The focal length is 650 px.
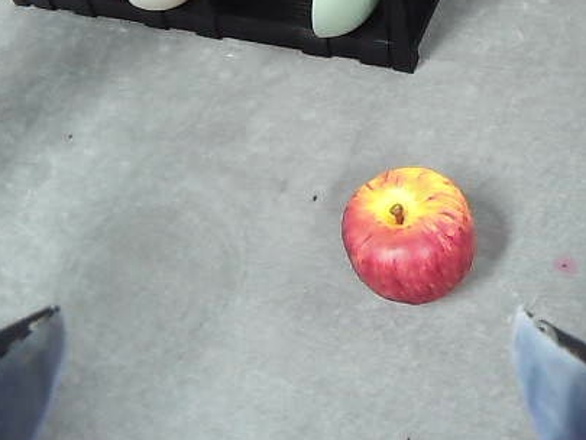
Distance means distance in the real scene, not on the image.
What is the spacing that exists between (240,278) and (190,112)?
15.2cm

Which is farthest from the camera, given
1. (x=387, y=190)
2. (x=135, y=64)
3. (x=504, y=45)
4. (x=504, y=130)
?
(x=135, y=64)

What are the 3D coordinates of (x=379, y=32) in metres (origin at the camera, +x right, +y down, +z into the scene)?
(0.061, -0.132, 0.454)

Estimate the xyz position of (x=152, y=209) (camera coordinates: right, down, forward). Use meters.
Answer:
(-0.099, -0.008, 0.462)

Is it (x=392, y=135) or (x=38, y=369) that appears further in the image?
(x=392, y=135)

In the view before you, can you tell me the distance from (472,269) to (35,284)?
293 mm

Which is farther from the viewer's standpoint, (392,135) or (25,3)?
(25,3)

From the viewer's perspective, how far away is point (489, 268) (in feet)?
1.244

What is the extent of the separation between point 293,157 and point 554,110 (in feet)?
0.573

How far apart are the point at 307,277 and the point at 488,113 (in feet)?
0.532

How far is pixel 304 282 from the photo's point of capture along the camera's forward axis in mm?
405

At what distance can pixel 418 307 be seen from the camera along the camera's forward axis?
1.244ft

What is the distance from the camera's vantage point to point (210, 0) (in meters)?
0.499

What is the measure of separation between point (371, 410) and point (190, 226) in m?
0.174

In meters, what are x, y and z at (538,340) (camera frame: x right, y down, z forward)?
(0.046, 0.023, 0.123)

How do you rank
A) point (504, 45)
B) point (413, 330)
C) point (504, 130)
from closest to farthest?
1. point (413, 330)
2. point (504, 130)
3. point (504, 45)

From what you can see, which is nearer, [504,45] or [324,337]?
[324,337]

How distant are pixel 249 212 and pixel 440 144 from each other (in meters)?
0.135

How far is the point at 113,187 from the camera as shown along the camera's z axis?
0.481 m

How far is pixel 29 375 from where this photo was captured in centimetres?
11.3

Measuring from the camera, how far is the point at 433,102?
44.5 centimetres

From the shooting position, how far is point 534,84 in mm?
430

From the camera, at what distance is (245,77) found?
1.645ft
